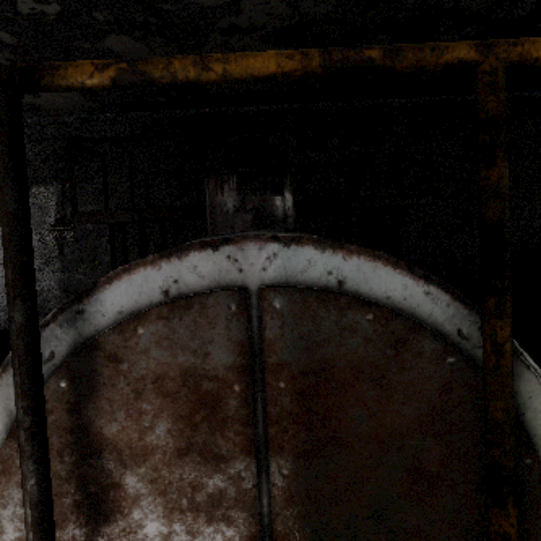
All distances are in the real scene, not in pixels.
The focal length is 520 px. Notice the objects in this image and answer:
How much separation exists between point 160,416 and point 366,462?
1125mm

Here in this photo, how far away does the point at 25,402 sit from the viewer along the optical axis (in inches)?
88.9

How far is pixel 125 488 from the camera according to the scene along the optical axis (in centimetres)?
281

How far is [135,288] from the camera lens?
2.75 m

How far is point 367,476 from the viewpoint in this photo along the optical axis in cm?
284

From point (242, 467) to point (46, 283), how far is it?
42.7ft

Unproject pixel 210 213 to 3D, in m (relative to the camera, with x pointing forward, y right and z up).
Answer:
(3.95, -0.46, 0.44)

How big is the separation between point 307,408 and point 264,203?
62.3 inches

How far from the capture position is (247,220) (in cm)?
377

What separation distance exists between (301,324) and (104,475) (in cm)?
132

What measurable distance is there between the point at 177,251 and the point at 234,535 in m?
1.56

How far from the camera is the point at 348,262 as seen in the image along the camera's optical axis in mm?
2764

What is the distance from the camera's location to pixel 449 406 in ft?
9.23

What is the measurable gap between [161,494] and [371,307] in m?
1.50

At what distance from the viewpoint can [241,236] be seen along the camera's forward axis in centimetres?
276

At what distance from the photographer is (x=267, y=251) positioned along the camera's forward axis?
2748mm

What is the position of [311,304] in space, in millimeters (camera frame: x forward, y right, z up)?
(2741, 211, -176)

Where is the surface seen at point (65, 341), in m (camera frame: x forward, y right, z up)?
(2.77, -1.09, -0.38)
